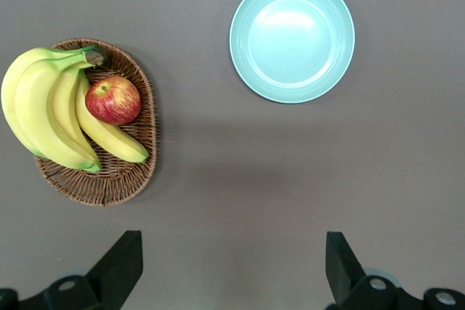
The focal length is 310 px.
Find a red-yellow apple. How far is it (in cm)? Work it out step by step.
Pixel: (113, 100)
Edge pixels: (89, 87), (138, 112)
Apparent span = sqrt((138 - 89)**2 + (112 - 87)**2) = 55 px
Real span ~ 7.8 cm
Depth = focal length * real span / apparent span = 310 * 7.8 / 55 = 44.0 cm
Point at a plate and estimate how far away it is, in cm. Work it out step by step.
Pixel: (292, 36)
Edge pixels: (230, 38), (354, 38)
Apparent span = 354 - 230 = 124 px
Real span ~ 19.7 cm
Depth = focal length * real span / apparent span = 310 * 19.7 / 124 = 49.2 cm
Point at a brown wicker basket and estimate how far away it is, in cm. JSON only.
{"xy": [120, 179], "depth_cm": 54.3}
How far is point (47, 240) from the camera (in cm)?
57.7
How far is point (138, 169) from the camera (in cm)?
53.6
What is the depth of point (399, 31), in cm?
51.1
